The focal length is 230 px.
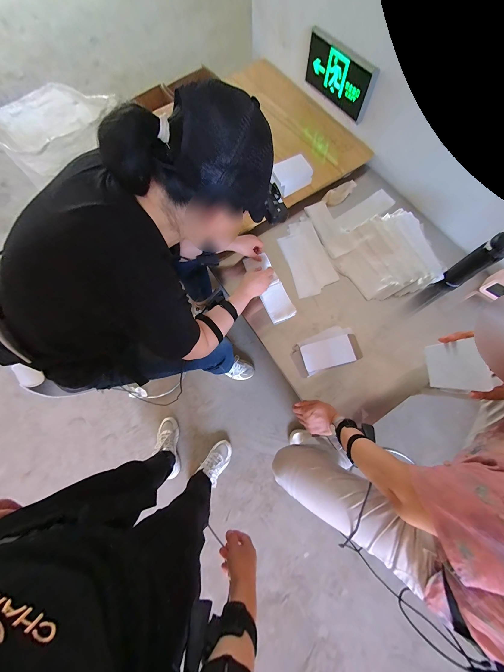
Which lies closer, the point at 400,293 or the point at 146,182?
the point at 146,182

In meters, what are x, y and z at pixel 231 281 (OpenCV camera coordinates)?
(-0.085, -0.226, 0.966)

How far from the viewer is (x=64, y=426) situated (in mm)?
1183

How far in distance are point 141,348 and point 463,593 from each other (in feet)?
2.734

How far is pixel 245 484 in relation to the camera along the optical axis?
1072 millimetres

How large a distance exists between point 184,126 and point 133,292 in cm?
36.1

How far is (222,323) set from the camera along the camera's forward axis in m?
0.696

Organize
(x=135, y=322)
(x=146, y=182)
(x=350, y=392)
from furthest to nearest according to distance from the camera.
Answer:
(x=350, y=392)
(x=135, y=322)
(x=146, y=182)

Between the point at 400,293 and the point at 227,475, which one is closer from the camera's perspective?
the point at 400,293

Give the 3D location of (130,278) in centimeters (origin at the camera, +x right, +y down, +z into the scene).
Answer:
(-28.2, -13.2, 54.3)

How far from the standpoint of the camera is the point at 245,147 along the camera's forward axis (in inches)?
13.46

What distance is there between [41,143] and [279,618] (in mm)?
1847

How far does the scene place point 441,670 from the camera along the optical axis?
89.2 centimetres

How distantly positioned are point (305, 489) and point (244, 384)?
586 millimetres

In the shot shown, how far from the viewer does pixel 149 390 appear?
1198 millimetres

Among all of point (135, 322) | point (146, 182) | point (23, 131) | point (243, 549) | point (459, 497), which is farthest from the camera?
point (23, 131)

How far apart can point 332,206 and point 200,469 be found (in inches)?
47.90

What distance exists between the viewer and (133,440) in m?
1.156

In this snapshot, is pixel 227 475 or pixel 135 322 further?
pixel 227 475

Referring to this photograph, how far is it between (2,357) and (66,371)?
128 millimetres

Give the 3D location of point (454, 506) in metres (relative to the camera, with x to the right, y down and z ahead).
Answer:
(0.274, 0.231, 0.317)

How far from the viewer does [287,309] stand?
0.783m

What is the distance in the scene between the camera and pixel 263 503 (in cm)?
104.3
